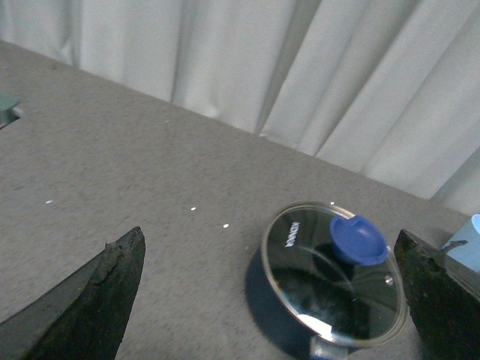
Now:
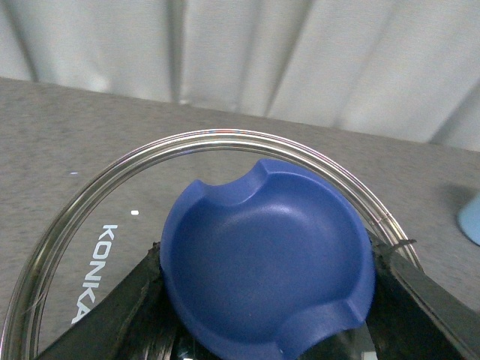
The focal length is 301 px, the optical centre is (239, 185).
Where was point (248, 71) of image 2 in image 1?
[310, 123]
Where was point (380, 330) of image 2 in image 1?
on the gripper
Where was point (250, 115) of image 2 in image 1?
[304, 152]
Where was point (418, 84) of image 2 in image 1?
[422, 153]
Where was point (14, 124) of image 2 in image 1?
[160, 125]
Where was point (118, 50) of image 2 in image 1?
[233, 95]
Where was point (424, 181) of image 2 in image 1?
[421, 221]
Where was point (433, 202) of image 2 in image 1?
[424, 235]
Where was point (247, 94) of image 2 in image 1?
[306, 138]
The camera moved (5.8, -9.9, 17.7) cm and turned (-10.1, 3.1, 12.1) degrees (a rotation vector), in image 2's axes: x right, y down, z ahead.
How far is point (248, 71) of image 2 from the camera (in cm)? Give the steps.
In image 1: (310, 123)
Lens distortion: small
Without the rotation = (310, 123) rotated by (10.1, -3.1, -12.1) degrees = (276, 54)
Shift in x = 276 - 248 = 28 px
Pixels from centre = 276 - 239 = 37 px
Depth = (focal length * move right - pixels from centre * move ahead) / shift = (301 * 5.8 - 37 * 17.7) / 28 = (1745.8 - 654.9) / 28 = 1090.9 / 28 = 39.0 cm
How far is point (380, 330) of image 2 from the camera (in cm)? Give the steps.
In image 1: it moves with the camera, so can't triangulate
Estimated depth: about 8.5 cm
